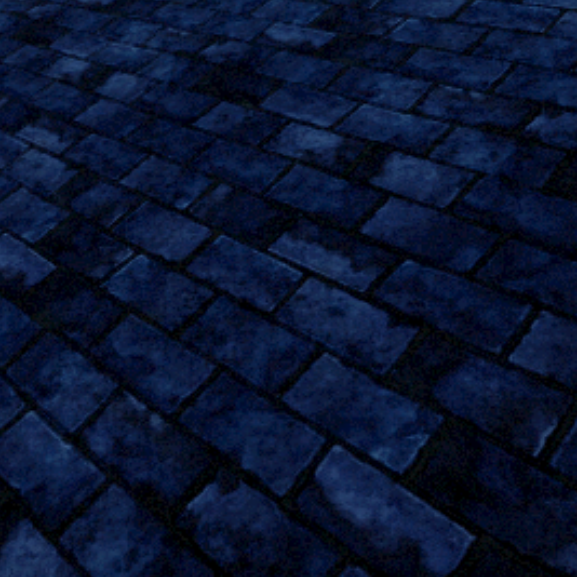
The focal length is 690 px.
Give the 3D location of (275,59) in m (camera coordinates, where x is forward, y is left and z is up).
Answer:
(2.81, 0.06, 0.94)

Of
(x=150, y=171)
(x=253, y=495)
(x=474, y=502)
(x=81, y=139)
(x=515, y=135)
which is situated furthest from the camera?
(x=81, y=139)

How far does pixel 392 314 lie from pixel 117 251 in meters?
0.93

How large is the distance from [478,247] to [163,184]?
3.63 ft

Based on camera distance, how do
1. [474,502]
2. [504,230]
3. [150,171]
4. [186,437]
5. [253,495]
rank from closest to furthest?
[474,502], [253,495], [186,437], [504,230], [150,171]

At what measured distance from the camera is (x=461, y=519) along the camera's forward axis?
4.58 ft

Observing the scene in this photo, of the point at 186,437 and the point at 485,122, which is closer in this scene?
the point at 186,437

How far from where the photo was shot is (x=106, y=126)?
2.75 m

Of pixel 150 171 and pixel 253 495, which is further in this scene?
pixel 150 171

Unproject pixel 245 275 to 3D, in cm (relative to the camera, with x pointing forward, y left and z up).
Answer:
(199, 13, 4)

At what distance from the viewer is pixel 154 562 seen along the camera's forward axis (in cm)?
147

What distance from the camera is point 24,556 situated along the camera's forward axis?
154cm

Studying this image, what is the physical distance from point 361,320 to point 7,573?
1.02m

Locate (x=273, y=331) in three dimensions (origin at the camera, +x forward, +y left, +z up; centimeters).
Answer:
(183, 4, -11)

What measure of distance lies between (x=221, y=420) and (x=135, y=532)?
320mm

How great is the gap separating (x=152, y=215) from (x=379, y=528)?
1.30 meters

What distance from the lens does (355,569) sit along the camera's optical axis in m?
1.37

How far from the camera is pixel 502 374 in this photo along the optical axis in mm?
1596

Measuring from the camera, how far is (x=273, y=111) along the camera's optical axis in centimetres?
255

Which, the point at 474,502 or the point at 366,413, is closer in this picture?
the point at 474,502

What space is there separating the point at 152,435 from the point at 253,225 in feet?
2.45

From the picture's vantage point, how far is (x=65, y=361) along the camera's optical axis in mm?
1915

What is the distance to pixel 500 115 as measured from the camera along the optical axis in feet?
7.33
